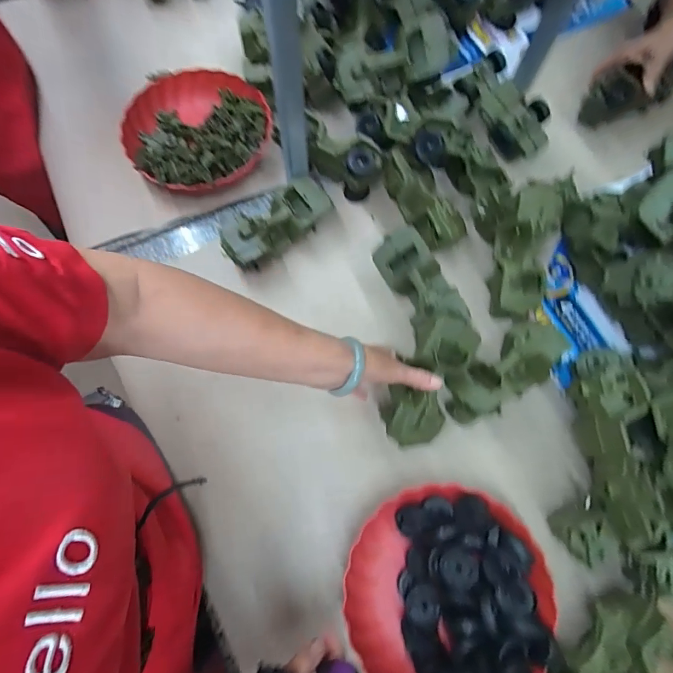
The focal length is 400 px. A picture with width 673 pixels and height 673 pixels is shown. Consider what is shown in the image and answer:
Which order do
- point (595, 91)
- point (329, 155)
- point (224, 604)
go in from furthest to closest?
point (595, 91) → point (329, 155) → point (224, 604)

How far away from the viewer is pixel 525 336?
0.53 meters

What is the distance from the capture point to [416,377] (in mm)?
455

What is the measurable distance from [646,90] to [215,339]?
84.3cm

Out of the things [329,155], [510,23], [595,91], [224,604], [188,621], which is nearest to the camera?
[188,621]

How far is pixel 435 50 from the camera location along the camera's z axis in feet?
1.92

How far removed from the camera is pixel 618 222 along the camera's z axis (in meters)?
0.52

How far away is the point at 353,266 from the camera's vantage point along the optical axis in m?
0.64

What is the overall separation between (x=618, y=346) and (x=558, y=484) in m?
0.23

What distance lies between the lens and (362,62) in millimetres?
609

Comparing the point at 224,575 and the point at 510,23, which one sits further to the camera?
the point at 510,23

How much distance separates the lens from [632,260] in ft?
1.76

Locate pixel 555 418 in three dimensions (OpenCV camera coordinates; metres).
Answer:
(0.323, 0.121, 0.584)

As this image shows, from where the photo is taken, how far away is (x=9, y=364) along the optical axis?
20.5 centimetres

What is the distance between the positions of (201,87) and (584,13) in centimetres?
84.0

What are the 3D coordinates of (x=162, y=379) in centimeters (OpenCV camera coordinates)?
(-24.5, 6.1, 55.9)

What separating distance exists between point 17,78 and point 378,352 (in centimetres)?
79.1

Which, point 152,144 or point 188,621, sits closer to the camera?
point 188,621

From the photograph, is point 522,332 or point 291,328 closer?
point 291,328

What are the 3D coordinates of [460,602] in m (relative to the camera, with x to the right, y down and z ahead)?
(0.140, 0.300, 0.448)

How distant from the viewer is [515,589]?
46.0cm

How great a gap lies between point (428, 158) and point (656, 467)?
0.52 meters

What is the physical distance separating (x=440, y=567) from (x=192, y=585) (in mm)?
282
